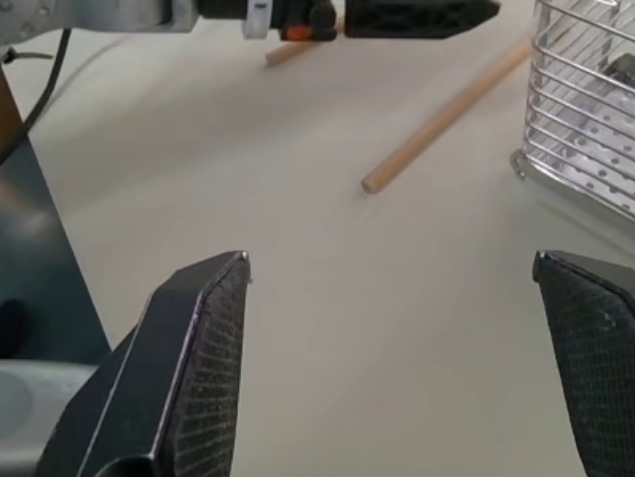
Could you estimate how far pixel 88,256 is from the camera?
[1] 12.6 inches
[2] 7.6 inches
[1] 12.6 inches
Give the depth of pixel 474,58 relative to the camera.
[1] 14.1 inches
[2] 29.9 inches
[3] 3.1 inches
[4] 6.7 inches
[1] 14.1 inches
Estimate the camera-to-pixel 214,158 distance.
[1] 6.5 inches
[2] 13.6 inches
[2] 13.6 inches
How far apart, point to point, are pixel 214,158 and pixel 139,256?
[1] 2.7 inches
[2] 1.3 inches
[1] 2.7 inches
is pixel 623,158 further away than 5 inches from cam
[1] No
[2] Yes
[2] Yes
